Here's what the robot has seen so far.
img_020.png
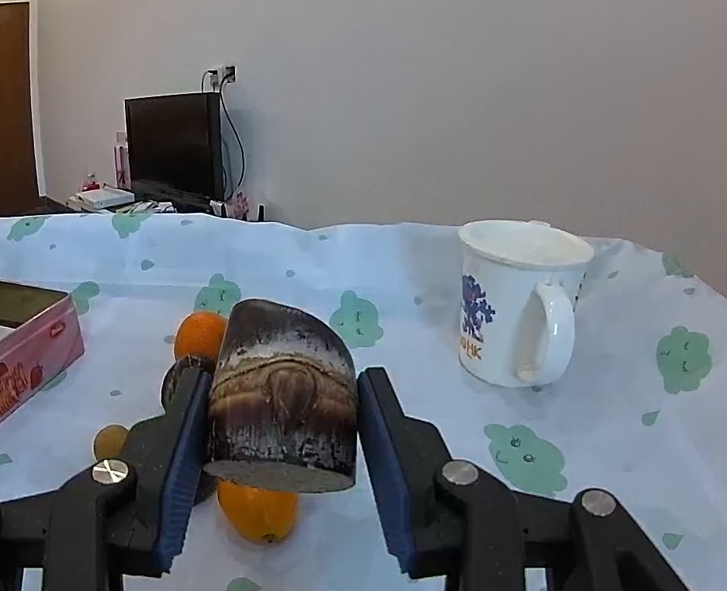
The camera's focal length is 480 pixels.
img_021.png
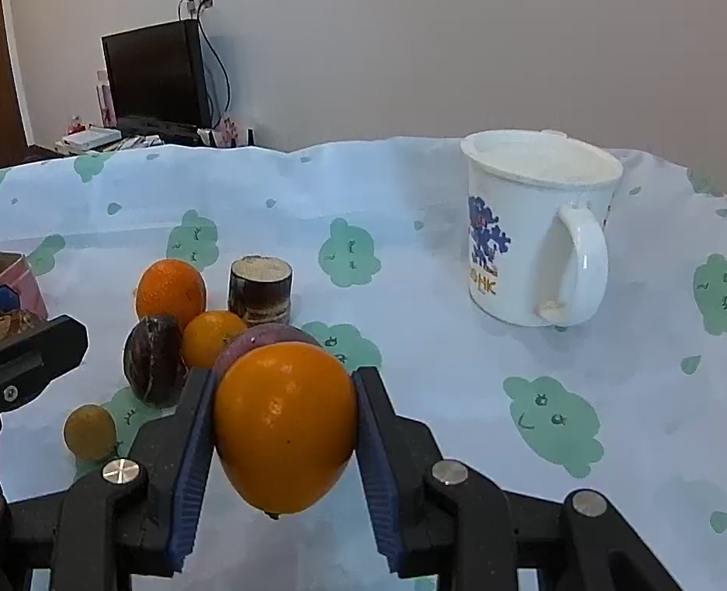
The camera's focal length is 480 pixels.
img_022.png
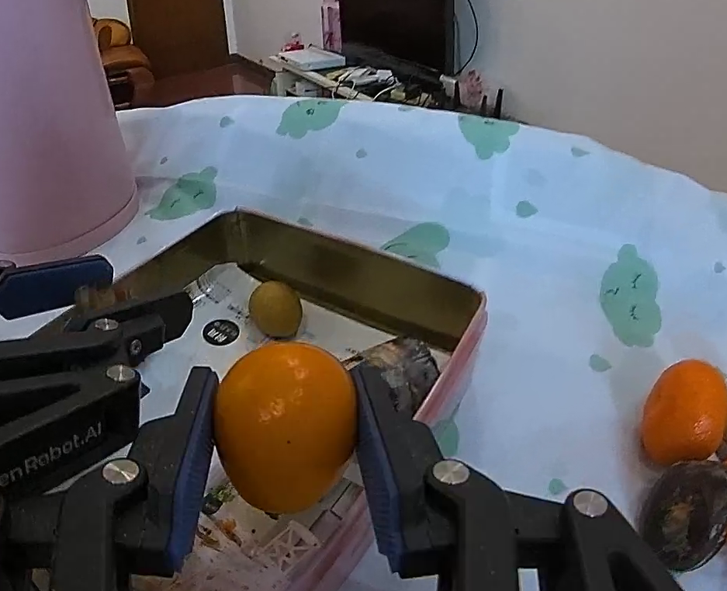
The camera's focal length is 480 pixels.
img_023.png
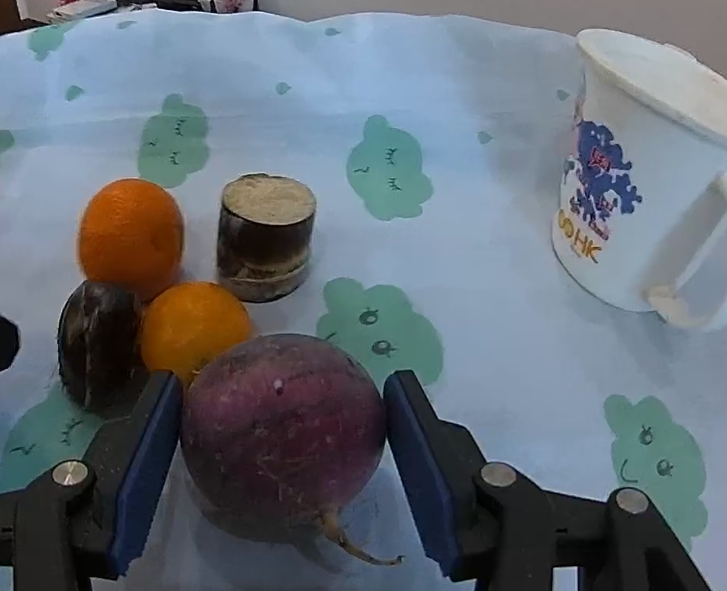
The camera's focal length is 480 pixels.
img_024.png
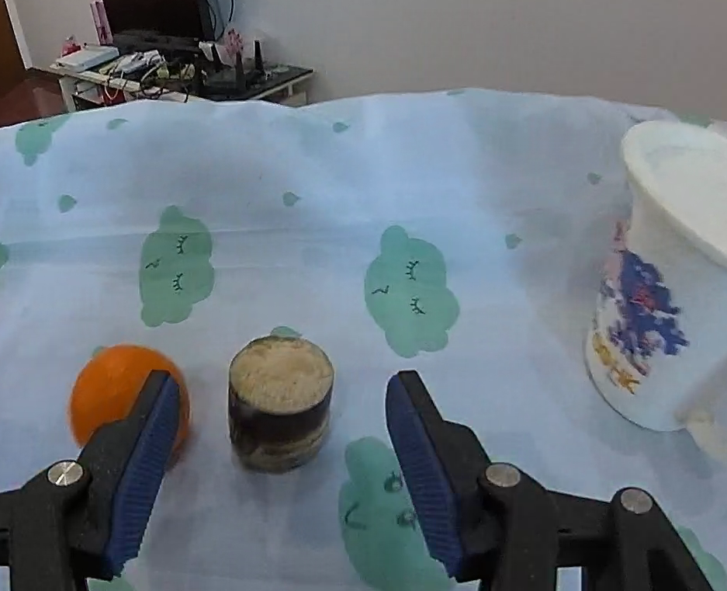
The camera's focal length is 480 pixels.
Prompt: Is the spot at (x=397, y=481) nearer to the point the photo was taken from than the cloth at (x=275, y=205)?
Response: Yes

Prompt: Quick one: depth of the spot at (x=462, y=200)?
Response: 0.234 metres

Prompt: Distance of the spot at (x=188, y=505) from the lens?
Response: 0.153 metres

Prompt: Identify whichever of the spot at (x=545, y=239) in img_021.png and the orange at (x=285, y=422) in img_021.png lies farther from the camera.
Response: The spot at (x=545, y=239) in img_021.png

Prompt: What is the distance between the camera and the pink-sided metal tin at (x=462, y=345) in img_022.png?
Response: 0.174 metres

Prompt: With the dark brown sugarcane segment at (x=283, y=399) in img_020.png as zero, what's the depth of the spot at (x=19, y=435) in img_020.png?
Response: 0.123 metres

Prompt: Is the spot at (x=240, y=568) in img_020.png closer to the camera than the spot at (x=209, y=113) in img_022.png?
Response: Yes

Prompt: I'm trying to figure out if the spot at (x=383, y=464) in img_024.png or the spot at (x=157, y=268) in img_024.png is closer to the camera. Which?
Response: The spot at (x=383, y=464) in img_024.png

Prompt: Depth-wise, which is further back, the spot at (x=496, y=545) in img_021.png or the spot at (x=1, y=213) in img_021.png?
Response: The spot at (x=1, y=213) in img_021.png

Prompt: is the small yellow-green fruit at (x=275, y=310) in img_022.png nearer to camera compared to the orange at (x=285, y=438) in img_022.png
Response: No

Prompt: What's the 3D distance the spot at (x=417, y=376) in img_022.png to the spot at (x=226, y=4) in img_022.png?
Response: 4.478 metres

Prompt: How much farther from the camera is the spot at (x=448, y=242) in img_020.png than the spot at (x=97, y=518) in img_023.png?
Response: 0.372 metres

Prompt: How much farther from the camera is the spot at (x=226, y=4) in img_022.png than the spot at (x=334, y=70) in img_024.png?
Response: 2.237 metres

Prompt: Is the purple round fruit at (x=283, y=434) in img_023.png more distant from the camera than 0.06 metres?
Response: Yes

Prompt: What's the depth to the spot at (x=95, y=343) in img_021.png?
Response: 0.256 metres

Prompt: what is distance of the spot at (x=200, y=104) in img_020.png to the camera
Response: 1.705 metres

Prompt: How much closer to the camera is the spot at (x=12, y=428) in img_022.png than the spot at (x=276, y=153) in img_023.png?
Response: 0.177 metres

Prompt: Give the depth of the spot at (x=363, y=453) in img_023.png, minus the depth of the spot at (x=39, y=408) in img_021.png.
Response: -0.100 metres

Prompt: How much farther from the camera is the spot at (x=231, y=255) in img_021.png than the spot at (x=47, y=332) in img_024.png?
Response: 0.142 metres

